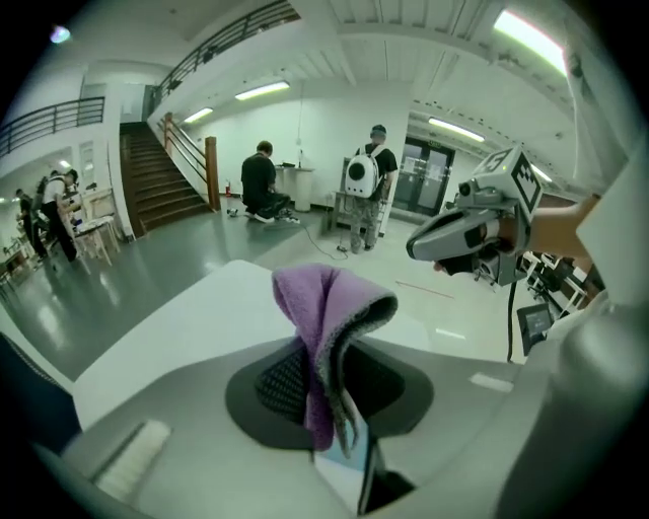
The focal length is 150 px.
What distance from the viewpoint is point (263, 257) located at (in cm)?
128.8

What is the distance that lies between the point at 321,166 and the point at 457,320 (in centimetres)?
305.7

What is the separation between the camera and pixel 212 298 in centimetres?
33.5

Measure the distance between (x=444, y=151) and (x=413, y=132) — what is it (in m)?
1.257

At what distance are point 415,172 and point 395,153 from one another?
7.849ft

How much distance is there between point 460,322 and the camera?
1100 mm

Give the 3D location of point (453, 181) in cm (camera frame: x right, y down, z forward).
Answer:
(379.2, -220.6, 343.5)

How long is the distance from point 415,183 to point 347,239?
11.301 ft

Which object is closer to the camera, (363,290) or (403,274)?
(363,290)

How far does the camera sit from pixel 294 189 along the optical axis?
288.8cm

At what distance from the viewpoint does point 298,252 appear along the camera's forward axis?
1894mm

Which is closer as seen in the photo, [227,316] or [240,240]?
[227,316]

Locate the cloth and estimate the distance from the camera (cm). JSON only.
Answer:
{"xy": [322, 310], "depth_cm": 9.0}

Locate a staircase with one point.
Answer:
(156,187)

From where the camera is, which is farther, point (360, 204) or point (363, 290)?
point (360, 204)

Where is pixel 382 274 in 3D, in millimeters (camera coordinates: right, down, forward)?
(676, 206, 1713)

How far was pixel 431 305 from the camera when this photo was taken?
1.303 meters

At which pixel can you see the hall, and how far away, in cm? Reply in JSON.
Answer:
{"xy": [266, 182], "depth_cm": 173.4}

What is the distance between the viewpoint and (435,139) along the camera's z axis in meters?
2.809

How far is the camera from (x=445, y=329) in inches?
41.64
